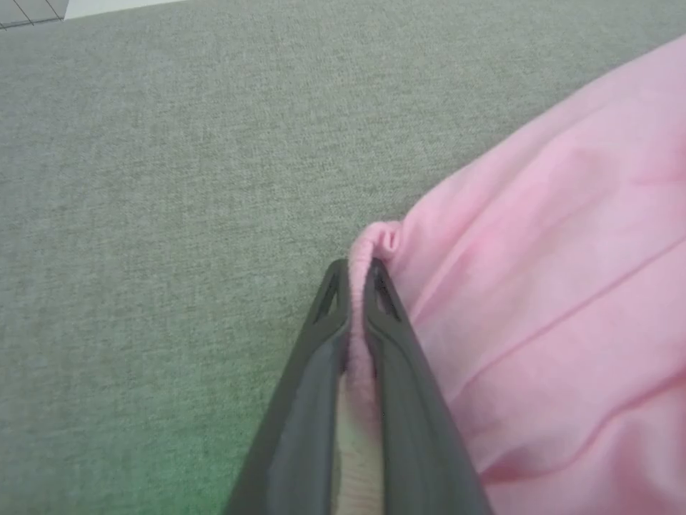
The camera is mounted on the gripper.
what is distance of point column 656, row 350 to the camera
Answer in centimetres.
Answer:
Seen from the camera, point column 656, row 350 lies at a depth of 11.7 centimetres.
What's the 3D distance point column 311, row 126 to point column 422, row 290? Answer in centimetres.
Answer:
The direct distance between point column 311, row 126 and point column 422, row 290 works out to 8.0 centimetres.
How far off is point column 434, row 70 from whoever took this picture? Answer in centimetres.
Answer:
The image puts point column 434, row 70 at a depth of 15.7 centimetres.
